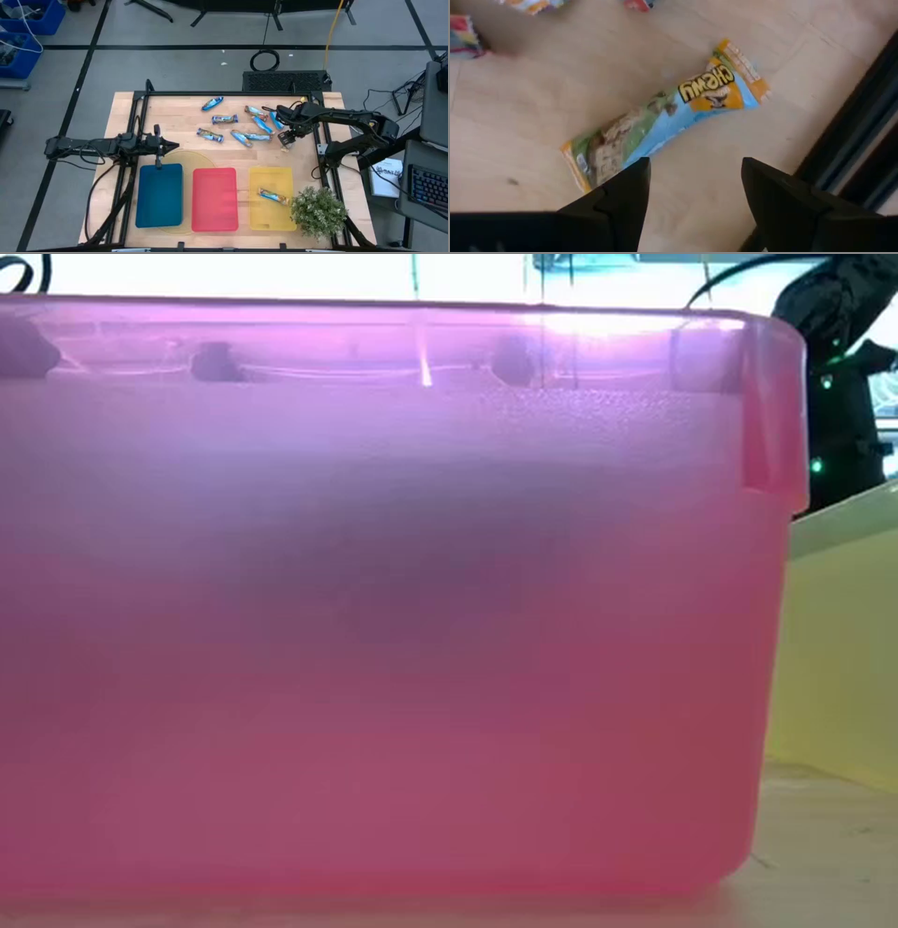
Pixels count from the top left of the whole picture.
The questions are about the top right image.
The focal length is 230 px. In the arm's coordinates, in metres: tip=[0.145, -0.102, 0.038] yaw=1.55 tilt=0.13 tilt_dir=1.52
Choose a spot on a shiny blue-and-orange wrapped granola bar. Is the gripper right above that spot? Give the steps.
Shiny blue-and-orange wrapped granola bar: pixel (667, 115)
Spot straight below the gripper: (681, 130)
Offset right in the image ~ -0.010 m
Offset up in the image ~ 0.015 m
Image right, in the arm's axes = (cos(yaw), sin(yaw)) = (cos(1.55), sin(1.55)) = (0.021, 1.000)
Image up, in the arm's axes = (-sin(yaw), cos(yaw)) = (-1.000, 0.021)
Move = offset right * image right + offset up * image up = -0.010 * (0.021, 1.000) + 0.015 * (-1.000, 0.021) = (-0.015, -0.010) m
New position = tip + move = (0.145, -0.102) + (-0.015, -0.010) = (0.130, -0.112) m
Distance to move = sqrt((-0.015)**2 + (-0.010)**2) = 0.018 m
Lined up (within 0.02 m)? 0.018 < 0.02, so yes
